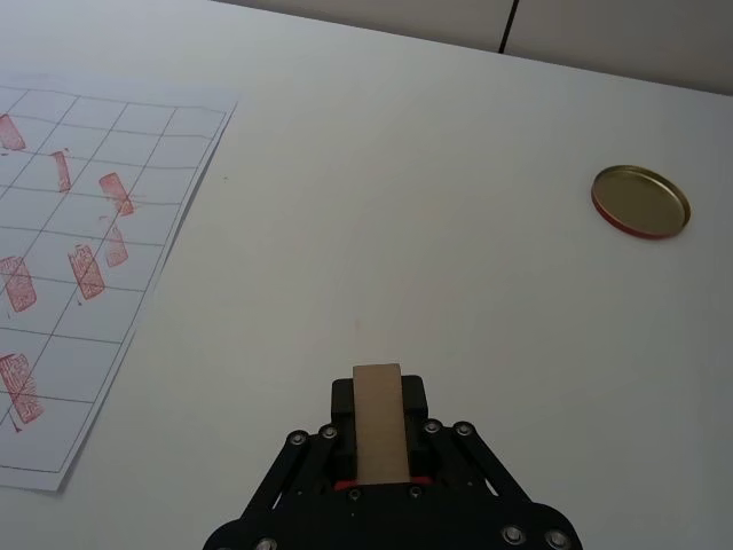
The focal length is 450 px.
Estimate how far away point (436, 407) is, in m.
0.232
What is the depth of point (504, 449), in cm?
22.2
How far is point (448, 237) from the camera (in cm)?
29.1
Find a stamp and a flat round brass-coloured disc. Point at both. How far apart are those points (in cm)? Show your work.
Stamp: pixel (378, 440), depth ≈ 15.6 cm
Flat round brass-coloured disc: pixel (643, 203), depth ≈ 31.0 cm
Difference across the image ≈ 21.6 cm
Depth difference = 31.0 - 15.6 = 15.4 cm
Straight-line distance = sqrt(difference across the image^2 + depth difference^2) = sqrt(21.6^2 + 15.4^2) = 26.5 cm
